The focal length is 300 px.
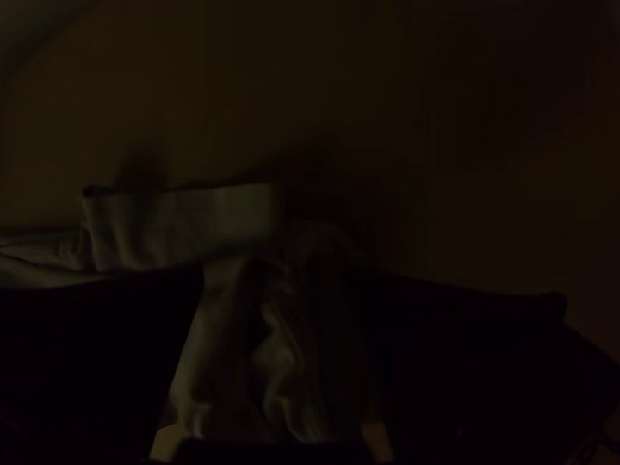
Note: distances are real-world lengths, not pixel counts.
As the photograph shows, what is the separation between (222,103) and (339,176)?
8.8 cm

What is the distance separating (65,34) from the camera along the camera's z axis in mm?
186

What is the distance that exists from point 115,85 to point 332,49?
0.18 m

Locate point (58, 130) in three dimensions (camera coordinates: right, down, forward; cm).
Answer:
(-24.5, -9.4, 19.9)

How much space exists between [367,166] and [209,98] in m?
0.11

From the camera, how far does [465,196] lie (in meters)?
0.16

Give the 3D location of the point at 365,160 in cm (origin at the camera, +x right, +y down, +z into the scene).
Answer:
(3.2, -4.0, 16.3)

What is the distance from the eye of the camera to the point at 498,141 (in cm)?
14.8

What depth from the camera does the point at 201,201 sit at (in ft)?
0.51

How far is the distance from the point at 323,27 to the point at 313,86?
43 mm

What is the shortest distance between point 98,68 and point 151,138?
0.10 metres

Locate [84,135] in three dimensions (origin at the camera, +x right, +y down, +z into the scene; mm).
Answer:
(-196, -80, 193)

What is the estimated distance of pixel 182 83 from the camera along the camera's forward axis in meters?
0.17

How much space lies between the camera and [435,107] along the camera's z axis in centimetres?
15.2

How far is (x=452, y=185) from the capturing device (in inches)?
6.21

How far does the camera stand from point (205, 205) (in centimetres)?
15.5

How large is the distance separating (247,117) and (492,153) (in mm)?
154

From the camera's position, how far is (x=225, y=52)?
0.16m
